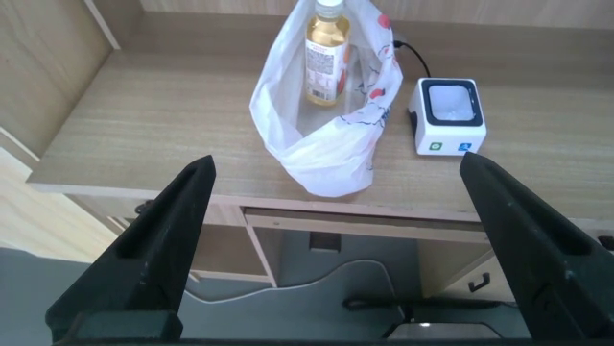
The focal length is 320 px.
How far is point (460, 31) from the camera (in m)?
0.691
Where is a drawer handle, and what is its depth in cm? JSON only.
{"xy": [474, 287], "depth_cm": 83.2}
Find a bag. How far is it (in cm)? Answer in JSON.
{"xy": [320, 139], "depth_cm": 39.2}
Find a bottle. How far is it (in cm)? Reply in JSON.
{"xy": [327, 38], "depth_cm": 46.0}
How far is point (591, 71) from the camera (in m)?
0.620
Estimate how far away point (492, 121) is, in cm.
55.1
